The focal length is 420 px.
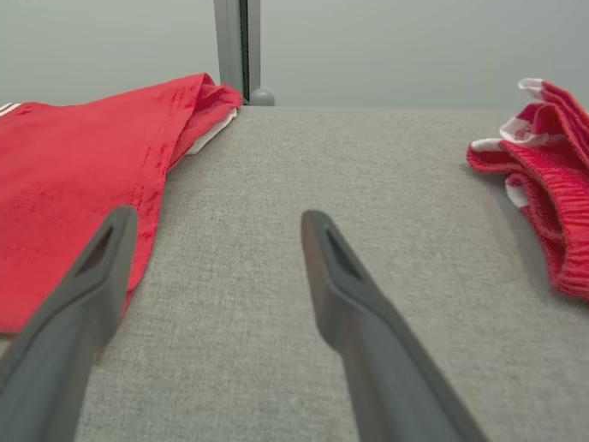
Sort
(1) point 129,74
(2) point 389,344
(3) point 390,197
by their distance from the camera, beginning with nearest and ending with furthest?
(2) point 389,344
(3) point 390,197
(1) point 129,74

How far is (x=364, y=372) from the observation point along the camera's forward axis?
76mm

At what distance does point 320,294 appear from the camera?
91 millimetres

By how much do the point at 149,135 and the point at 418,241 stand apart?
0.164 m

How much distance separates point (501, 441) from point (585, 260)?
84 millimetres

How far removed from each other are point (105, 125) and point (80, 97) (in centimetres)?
49.1

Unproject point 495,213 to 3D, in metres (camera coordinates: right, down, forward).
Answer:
(0.111, -0.005, 0.256)

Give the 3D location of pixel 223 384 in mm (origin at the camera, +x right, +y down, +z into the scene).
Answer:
(-29, 65, 169)

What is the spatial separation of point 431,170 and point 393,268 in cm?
9.7

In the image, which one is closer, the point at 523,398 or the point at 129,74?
the point at 523,398

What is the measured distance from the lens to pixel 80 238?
0.635 ft

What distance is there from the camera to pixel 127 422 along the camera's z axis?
6.10 inches

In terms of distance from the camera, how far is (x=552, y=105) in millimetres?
241

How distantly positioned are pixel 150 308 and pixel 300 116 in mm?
224

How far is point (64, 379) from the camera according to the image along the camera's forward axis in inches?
2.44

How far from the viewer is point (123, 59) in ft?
1.993

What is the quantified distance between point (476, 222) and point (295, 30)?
0.440 m

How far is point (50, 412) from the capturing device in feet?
0.188

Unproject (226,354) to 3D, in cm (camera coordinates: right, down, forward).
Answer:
(-2.9, 5.6, 17.8)

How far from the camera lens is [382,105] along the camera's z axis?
65.3 cm

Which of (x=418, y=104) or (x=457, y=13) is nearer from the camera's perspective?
(x=457, y=13)

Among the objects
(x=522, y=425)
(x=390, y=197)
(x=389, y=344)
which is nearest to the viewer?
(x=389, y=344)

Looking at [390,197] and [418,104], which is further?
[418,104]
